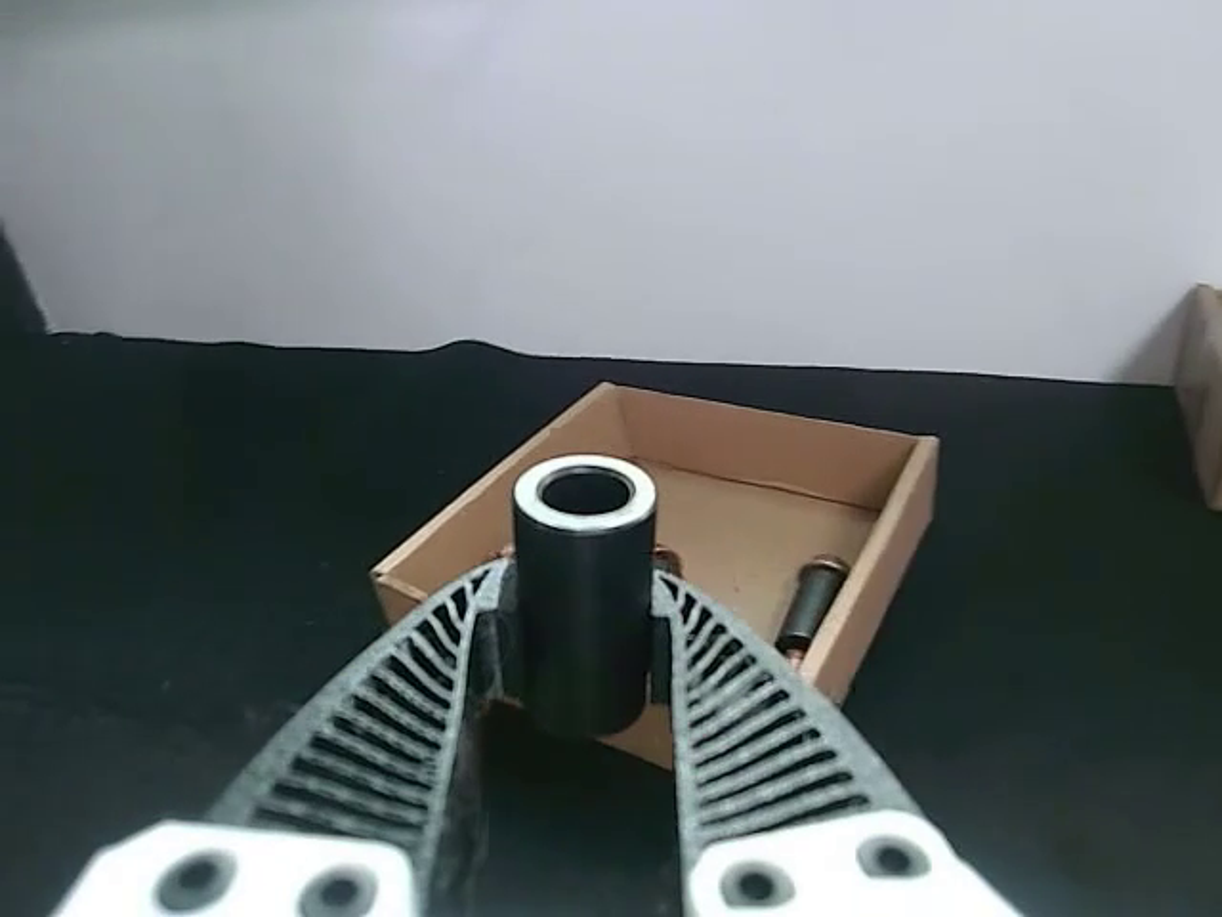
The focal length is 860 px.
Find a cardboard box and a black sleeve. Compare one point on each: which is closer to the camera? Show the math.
Cardboard box: at (883, 522), depth ≈ 29.9 cm
Black sleeve: at (583, 575), depth ≈ 11.5 cm
Compare the depths: 11.5 < 29.9
Closer to the camera: black sleeve
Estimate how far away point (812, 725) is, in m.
0.096
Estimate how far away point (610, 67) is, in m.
0.434
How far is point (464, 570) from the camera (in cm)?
33.1
